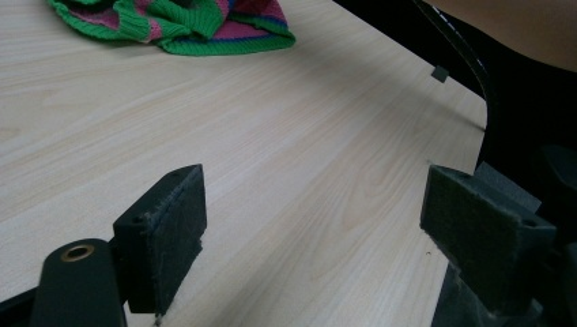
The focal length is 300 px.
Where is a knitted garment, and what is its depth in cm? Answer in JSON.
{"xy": [195, 27], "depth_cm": 25.1}
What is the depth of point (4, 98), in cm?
16.7
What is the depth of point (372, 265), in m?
0.178
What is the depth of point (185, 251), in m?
0.083
